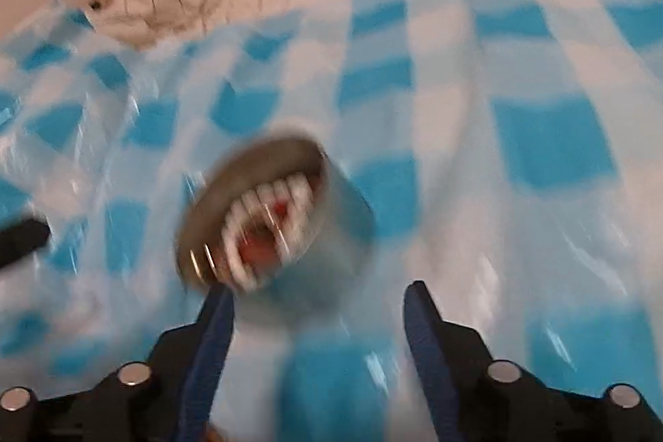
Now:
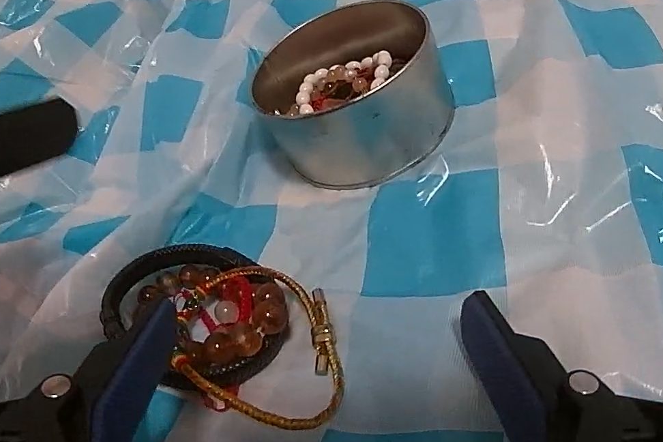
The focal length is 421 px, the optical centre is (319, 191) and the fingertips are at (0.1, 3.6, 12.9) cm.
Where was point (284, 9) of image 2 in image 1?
[224, 117]
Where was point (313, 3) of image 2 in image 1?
[254, 103]
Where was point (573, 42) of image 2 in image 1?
[499, 168]
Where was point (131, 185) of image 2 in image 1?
[103, 310]
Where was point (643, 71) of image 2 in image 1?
[583, 196]
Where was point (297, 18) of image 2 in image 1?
[239, 124]
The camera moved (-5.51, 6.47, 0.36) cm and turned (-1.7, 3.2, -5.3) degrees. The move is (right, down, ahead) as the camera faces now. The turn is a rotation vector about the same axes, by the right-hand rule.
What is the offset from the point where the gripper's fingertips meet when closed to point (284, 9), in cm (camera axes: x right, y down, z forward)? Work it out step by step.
Same point in image 1: (224, 117)
Lens distortion: too large to triangulate
Estimated depth ≈ 29.4 cm
Right of the camera ≈ -2.7 cm
Down from the camera ≈ -13.6 cm
Offset = (right, down, depth) - fingertips = (-2.7, -13.6, 29.4) - (0.1, 3.6, 12.9) = (-2.8, -17.2, 16.5) cm
Would the fingertips close on that exact spot? no
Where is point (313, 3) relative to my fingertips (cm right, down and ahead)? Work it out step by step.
Same point in image 1: (254, 103)
Lens distortion: too large to triangulate
Estimated depth ≈ 31.6 cm
Right of the camera ≈ -0.5 cm
Down from the camera ≈ -15.2 cm
Offset = (right, down, depth) - fingertips = (-0.5, -15.2, 31.6) - (0.1, 3.6, 12.9) = (-0.6, -18.8, 18.7) cm
Would the fingertips close on that exact spot? no
